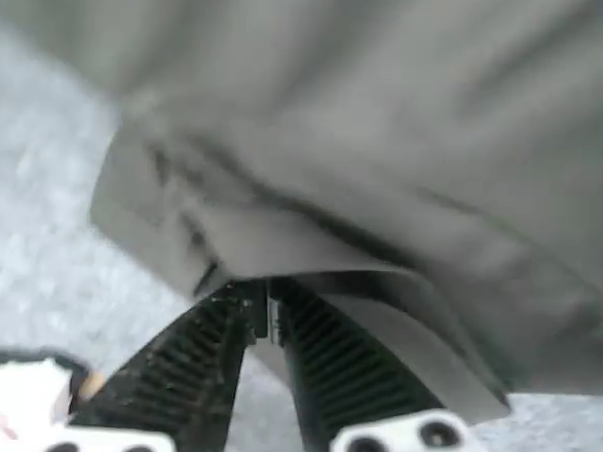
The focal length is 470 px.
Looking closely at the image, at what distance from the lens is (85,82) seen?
0.369ft

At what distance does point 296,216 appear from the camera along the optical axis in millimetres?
123

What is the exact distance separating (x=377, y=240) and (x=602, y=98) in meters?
0.059

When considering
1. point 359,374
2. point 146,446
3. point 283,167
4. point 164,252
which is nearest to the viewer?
point 146,446

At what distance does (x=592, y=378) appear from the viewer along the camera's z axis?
0.447ft

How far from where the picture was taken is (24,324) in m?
0.158

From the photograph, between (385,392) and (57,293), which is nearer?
(385,392)

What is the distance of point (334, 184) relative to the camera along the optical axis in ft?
0.377

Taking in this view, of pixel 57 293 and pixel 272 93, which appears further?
pixel 57 293

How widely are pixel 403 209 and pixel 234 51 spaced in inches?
2.12

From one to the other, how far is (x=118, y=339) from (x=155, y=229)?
0.166 ft

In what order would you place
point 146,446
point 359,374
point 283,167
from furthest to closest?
point 283,167
point 359,374
point 146,446

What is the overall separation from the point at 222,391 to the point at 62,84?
3.24 inches

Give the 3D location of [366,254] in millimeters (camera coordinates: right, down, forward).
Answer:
(17, 8, 126)

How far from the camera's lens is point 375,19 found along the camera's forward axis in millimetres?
98

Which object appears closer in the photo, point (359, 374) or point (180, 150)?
point (359, 374)

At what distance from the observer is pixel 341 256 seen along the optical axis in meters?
0.122

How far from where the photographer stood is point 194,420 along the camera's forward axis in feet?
0.269

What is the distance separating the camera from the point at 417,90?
0.103 meters

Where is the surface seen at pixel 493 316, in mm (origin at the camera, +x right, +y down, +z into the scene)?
(53, 25, 130)

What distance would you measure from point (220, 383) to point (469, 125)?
0.253 feet

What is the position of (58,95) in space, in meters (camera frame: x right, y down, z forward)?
(-0.060, -0.032, 0.115)
